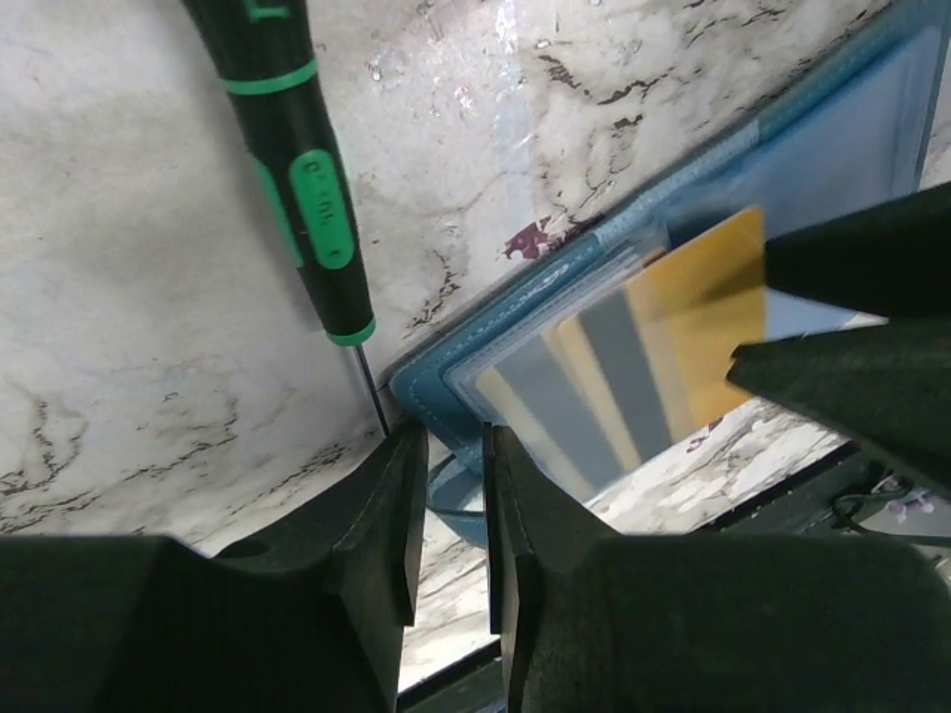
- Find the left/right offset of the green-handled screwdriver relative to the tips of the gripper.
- 2.1 cm left
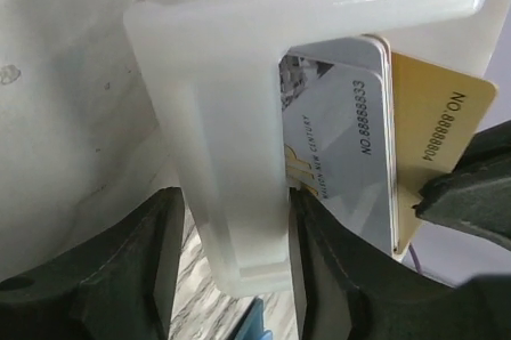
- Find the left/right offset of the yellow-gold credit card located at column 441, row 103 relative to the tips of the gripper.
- 5.0 cm right
